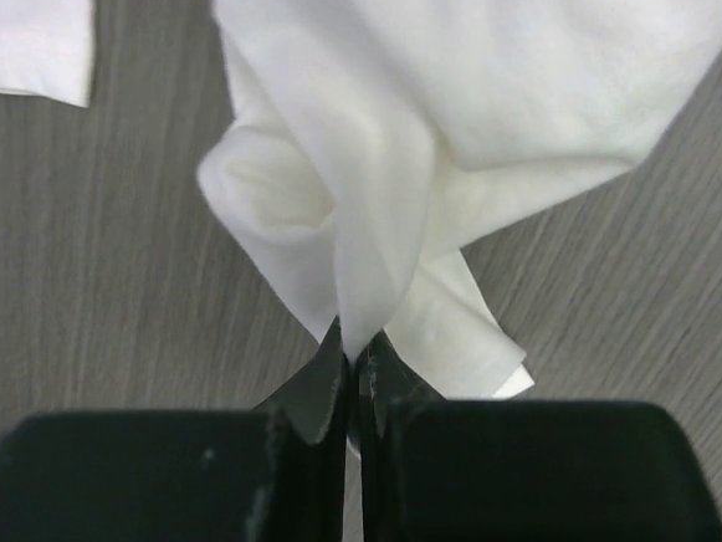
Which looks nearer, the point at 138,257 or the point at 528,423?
the point at 528,423

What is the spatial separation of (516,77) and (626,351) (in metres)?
0.100

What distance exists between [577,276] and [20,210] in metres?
0.221

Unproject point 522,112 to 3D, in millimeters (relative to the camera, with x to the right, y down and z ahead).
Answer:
(38, -37, 114)

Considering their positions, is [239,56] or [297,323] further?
[297,323]

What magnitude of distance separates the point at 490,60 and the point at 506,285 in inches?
2.98

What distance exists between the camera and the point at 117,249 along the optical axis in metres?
0.199

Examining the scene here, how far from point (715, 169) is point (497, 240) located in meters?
0.063

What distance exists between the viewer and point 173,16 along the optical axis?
0.162 meters

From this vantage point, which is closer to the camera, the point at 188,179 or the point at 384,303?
the point at 384,303

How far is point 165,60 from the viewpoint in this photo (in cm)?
16.8

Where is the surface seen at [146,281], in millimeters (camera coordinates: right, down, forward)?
(-88, 4, 201)

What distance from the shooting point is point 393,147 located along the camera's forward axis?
5.08 inches

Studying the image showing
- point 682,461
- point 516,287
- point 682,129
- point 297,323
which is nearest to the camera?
point 682,461

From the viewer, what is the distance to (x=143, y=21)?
0.165 metres

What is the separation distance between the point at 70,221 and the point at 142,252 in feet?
0.114

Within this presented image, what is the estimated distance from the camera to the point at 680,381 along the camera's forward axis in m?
0.157

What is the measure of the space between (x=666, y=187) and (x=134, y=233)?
188 mm

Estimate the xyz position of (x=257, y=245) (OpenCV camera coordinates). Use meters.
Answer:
(-0.032, -0.008, 0.154)

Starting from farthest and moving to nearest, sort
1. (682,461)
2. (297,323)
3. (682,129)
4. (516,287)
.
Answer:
(297,323), (516,287), (682,129), (682,461)

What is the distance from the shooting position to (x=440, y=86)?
0.116 m

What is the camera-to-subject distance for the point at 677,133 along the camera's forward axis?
0.441ft

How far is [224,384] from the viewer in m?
0.207
